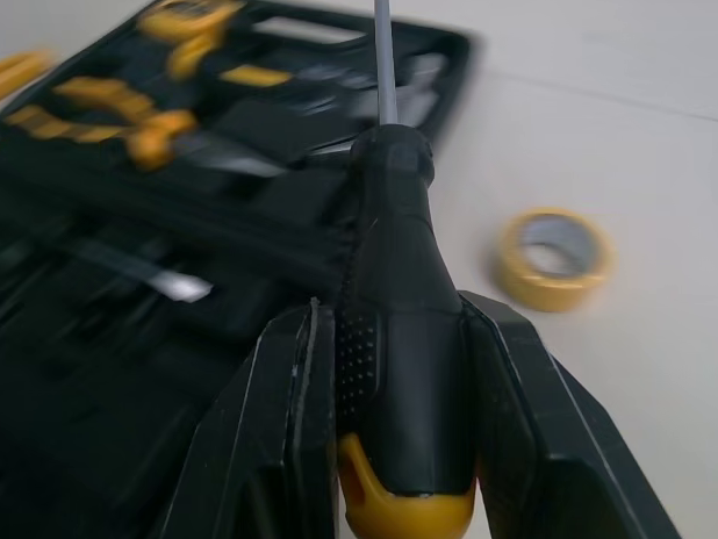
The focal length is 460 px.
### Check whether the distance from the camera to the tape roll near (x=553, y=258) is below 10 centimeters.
No.

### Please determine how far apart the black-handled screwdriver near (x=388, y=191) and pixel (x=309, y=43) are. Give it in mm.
Around 219 millimeters.

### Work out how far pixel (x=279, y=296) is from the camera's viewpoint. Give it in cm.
Around 18.9 centimeters.

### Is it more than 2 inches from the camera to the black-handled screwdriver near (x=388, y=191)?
Yes.

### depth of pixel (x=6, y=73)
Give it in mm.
Around 318 millimeters.

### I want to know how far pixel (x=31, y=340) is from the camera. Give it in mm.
Around 187 millimeters.

